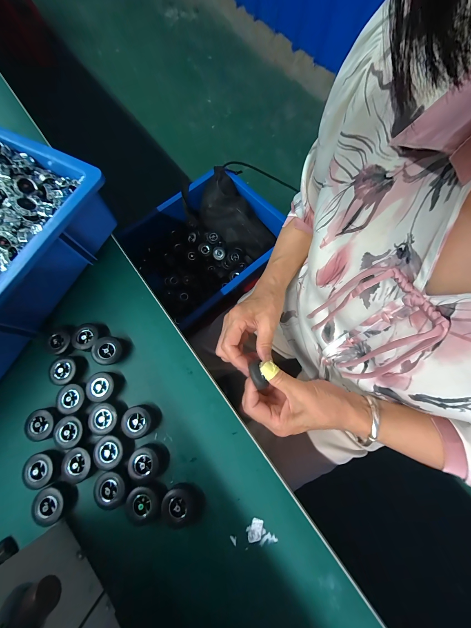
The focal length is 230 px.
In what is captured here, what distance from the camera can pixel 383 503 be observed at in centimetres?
132.6

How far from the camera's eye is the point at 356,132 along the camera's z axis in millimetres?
208

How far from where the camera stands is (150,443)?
11.27 inches

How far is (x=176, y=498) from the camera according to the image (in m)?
0.263

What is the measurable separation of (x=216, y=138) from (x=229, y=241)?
1.259m

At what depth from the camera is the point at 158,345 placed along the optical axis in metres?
0.322

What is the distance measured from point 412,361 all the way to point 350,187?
0.611ft

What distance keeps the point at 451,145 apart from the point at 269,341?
246mm

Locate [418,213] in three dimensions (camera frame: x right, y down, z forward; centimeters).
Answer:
(14.3, -7.9, 18.1)

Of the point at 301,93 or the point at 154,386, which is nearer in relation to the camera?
the point at 154,386

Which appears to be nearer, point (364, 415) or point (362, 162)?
point (362, 162)

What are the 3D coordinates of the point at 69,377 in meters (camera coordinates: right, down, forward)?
(-0.215, 0.083, 0.301)

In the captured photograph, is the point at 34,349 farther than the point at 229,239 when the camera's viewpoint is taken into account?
No

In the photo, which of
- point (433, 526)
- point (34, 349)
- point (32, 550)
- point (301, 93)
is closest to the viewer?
point (32, 550)

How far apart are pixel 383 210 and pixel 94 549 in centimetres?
45.5

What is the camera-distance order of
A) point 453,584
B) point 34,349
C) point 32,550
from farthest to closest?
point 453,584 → point 34,349 → point 32,550

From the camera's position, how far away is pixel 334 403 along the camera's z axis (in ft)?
0.905

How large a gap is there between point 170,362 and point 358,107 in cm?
33.1

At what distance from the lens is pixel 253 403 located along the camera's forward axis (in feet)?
0.956

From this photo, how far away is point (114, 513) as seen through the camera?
258 millimetres

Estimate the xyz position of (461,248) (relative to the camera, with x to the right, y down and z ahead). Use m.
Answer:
(0.163, -0.047, 0.167)

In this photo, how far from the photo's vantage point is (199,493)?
0.267 metres
